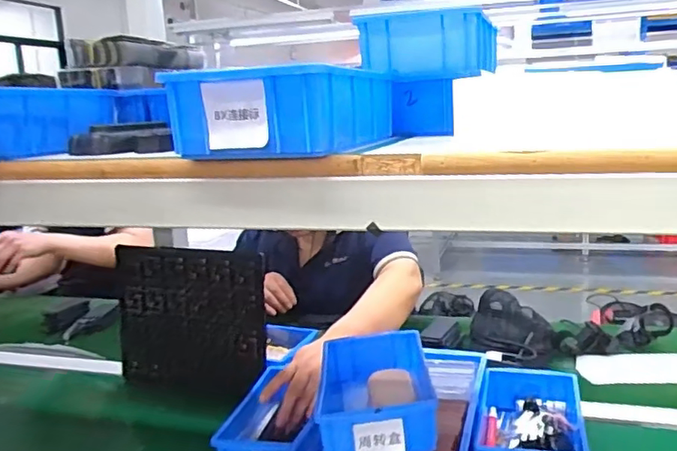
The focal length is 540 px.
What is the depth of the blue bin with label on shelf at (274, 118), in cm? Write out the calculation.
Endpoints: (168, 116), (391, 104)
True span ≈ 19.3 cm
Span in the image = √((391 - 168)² + (116 - 104)²) = 223 px
Depth = focal length · true span / span in the image = 540 · 19.3 / 223 = 46.7 cm
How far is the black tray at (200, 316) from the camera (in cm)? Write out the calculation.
Endpoints: (194, 249), (194, 399)
True span ≈ 25.6 cm
Span in the image = 399 - 249 = 150 px
Depth = focal length · true span / span in the image = 540 · 25.6 / 150 = 92.2 cm
